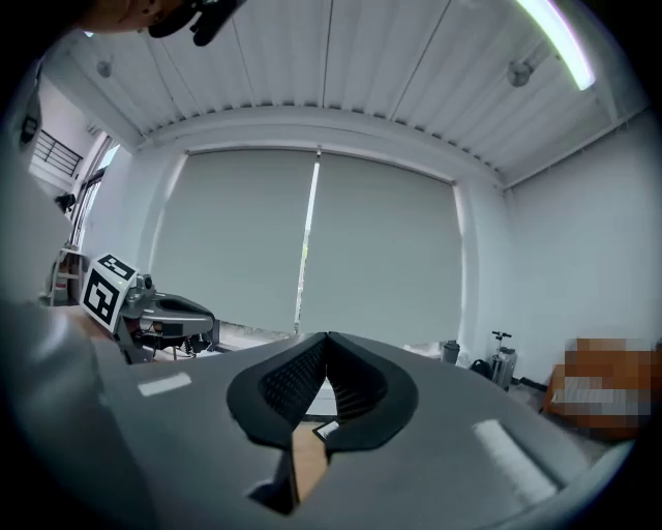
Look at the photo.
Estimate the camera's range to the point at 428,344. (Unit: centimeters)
It's roughly 163.4 cm from the lens.
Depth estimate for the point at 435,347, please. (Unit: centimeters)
Depth: 164.2 cm.
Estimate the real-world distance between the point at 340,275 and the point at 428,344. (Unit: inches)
About 58.7 in, straight-line.
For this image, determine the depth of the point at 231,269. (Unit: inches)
About 49.8 in.
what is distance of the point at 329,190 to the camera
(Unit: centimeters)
Somewhere near 145.3 cm.
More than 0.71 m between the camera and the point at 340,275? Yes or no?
yes
